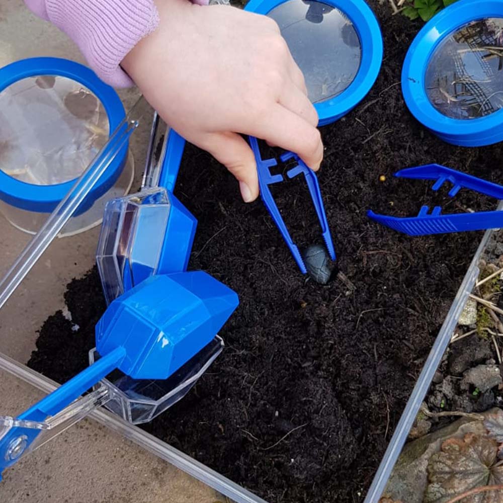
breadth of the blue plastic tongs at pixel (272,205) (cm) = 3.2
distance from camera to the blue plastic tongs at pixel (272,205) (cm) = 49.6
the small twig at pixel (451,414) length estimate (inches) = 1.5
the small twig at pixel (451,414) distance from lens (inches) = 20.8
